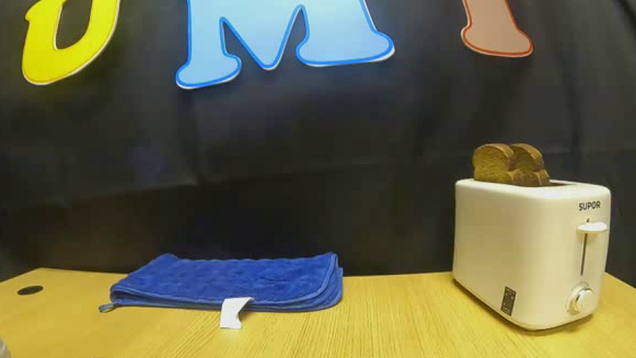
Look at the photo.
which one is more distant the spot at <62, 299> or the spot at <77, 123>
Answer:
spot at <77, 123>
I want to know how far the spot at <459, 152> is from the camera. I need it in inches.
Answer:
20.8
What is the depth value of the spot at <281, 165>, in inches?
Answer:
20.9
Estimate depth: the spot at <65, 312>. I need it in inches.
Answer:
13.8
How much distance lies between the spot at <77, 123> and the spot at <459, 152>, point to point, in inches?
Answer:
26.5
